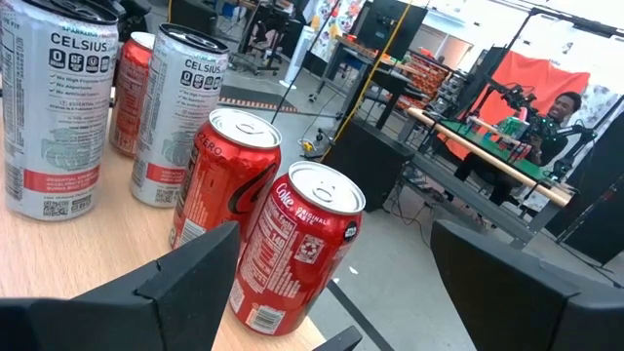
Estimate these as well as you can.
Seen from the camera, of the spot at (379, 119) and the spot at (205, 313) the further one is the spot at (379, 119).
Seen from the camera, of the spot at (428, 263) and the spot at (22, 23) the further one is the spot at (428, 263).
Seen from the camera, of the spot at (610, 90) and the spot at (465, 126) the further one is the spot at (610, 90).
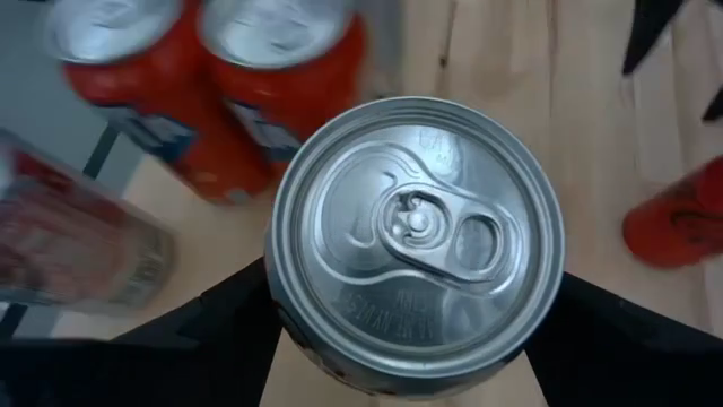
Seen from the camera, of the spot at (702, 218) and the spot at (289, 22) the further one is the spot at (702, 218).
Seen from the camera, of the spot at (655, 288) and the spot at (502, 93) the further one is the spot at (502, 93).
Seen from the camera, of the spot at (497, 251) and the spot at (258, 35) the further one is the spot at (258, 35).
